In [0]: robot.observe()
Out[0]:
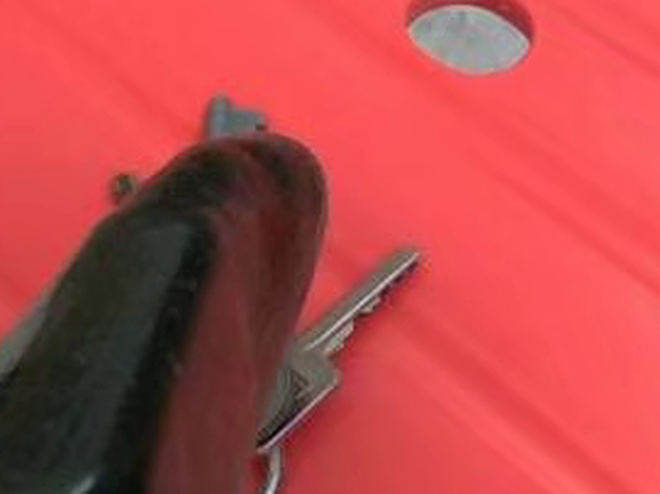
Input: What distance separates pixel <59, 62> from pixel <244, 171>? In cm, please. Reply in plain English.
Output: Roughly 17.1 cm in a straight line.
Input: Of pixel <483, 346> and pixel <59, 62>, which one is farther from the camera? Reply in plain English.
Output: It would be pixel <59, 62>.
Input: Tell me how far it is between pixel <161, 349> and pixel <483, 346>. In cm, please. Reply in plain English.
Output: Looks like 14.1 cm.
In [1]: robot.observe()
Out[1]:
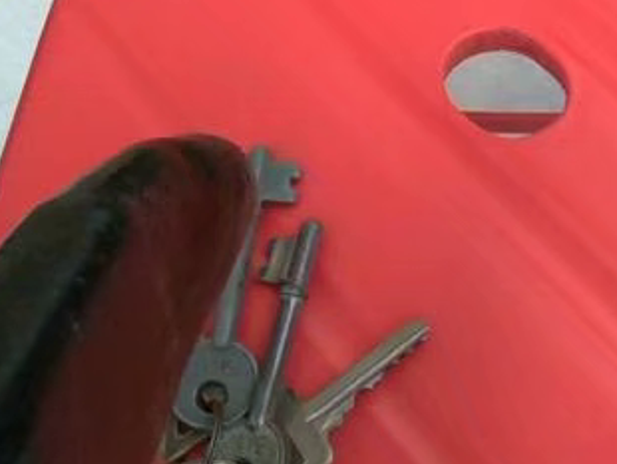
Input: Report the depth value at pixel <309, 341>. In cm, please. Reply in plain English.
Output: Estimated at 18.3 cm.
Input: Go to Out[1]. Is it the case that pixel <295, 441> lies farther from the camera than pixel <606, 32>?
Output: no
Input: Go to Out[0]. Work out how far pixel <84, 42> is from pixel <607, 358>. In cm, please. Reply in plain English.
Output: They're about 14.7 cm apart.
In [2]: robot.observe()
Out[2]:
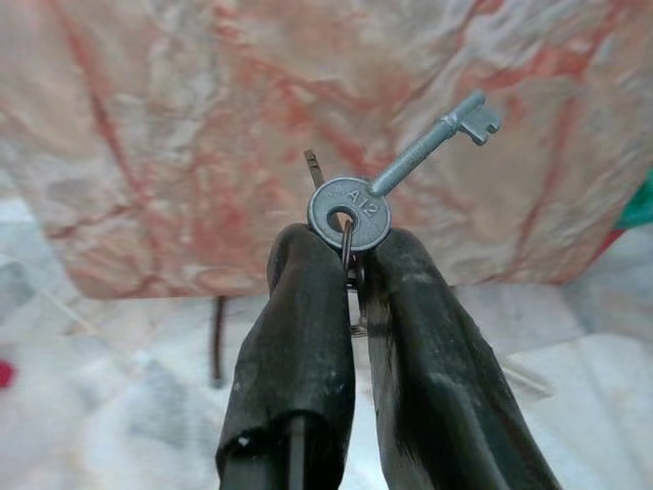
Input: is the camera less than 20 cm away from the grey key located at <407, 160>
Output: yes
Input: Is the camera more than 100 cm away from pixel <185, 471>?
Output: no
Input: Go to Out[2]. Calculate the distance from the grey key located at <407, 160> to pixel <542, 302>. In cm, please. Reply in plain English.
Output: Just about 99.5 cm.
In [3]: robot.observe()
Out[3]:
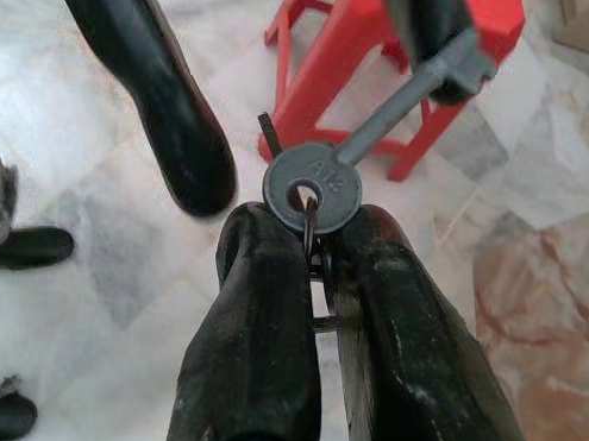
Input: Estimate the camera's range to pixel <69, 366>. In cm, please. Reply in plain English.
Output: Maybe 72.7 cm.
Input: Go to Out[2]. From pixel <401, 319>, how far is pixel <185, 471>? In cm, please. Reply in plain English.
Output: Roughly 79.8 cm.
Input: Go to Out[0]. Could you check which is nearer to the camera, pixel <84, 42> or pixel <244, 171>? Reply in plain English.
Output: Pixel <244, 171> is nearer.
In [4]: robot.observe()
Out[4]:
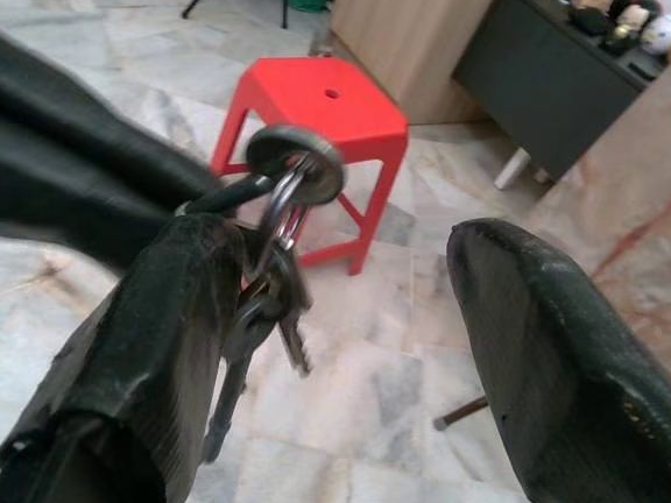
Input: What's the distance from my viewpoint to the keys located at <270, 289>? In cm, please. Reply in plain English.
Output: Estimated at 10.8 cm.
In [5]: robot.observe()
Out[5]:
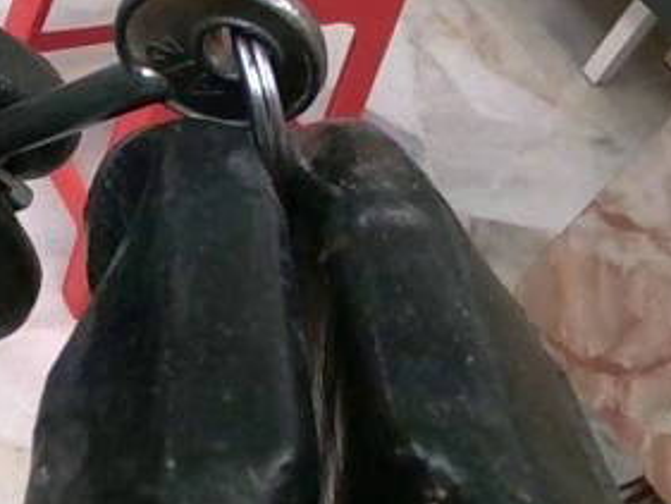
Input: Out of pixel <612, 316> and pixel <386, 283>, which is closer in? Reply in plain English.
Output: It's pixel <386, 283>.
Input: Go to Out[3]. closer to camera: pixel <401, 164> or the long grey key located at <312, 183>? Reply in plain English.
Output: The closer one is the long grey key located at <312, 183>.
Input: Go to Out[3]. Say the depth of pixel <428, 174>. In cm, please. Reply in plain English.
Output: Estimated at 103.1 cm.
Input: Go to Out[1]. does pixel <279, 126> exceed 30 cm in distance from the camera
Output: no
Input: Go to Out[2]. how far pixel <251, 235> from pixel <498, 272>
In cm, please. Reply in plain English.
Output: 41.7 cm or so.
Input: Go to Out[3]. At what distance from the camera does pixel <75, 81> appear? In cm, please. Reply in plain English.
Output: The camera is 87.4 cm from pixel <75, 81>.
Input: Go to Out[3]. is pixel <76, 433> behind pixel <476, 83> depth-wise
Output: yes
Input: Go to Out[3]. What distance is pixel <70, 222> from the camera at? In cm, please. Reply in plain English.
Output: It's about 79.1 cm away.
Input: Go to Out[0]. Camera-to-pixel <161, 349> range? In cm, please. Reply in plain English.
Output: The depth is 6.4 cm.
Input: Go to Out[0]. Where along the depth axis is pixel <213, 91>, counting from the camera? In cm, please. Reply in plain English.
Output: 23.6 cm from the camera.
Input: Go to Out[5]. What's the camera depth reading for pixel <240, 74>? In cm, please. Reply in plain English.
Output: Estimated at 8.8 cm.
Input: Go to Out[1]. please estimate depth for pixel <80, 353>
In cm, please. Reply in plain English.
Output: Roughly 6.6 cm from the viewpoint.
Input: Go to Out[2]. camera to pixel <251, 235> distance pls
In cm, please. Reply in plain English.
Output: Approximately 58.7 cm.
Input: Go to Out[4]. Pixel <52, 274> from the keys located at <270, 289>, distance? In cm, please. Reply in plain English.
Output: Somewhere around 98.7 cm.
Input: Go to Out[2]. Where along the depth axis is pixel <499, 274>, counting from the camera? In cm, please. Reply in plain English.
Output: About 69.6 cm.
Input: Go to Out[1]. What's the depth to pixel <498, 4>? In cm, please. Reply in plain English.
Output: About 20.7 cm.
